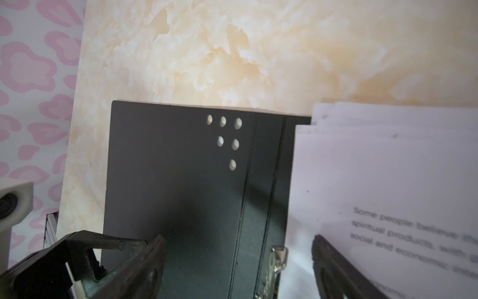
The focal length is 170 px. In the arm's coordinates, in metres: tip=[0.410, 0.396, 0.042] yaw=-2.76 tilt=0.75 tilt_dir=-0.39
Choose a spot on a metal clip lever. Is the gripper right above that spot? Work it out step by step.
Metal clip lever: at (277, 257)
Where the gripper would land: (257, 227)
Gap right in the image: about 0.017 m
Gap up in the image: about -0.010 m
Image right, in the arm's axes = (cos(yaw), sin(yaw)) = (cos(-2.76), sin(-2.76)) = (-0.928, -0.372)
Image up, in the arm's axes = (-sin(yaw), cos(yaw)) = (0.372, -0.928)
Move = gap right * image right + gap up * image up = 0.017 * (-0.928, -0.372) + (-0.010) * (0.372, -0.928) = (-0.019, 0.003) m
Target = tip + move = (0.410, 0.396) + (-0.019, 0.003) = (0.391, 0.399) m
Length of the move = sqrt((-0.019)^2 + 0.003^2) = 0.019 m
Lined up (within 0.02 m)? 0.019 < 0.02, so yes
